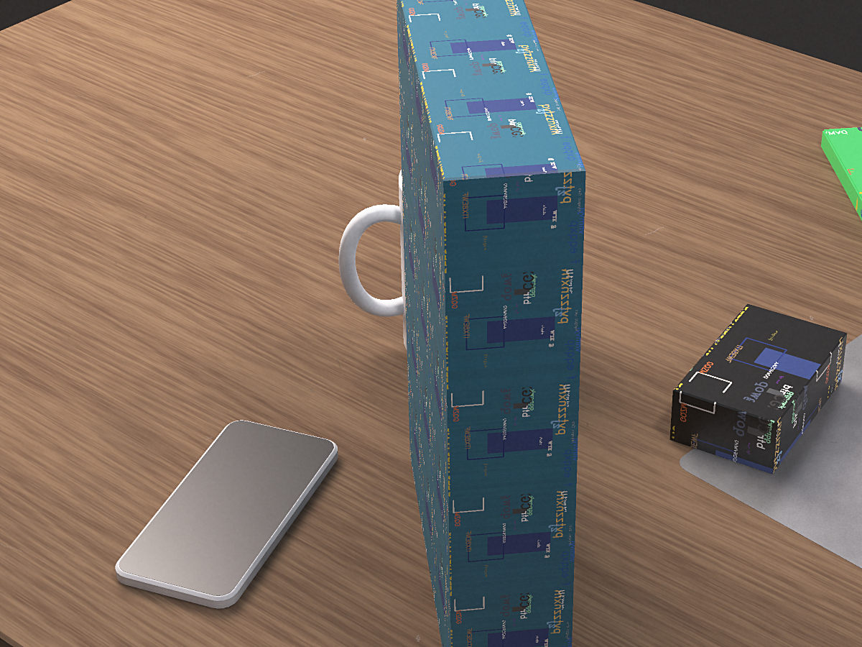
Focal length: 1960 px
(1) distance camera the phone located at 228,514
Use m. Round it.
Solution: 1.04 m
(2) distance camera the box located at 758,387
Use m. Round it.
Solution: 1.08 m
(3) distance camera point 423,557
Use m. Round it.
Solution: 1.02 m
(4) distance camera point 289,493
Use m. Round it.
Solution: 1.05 m
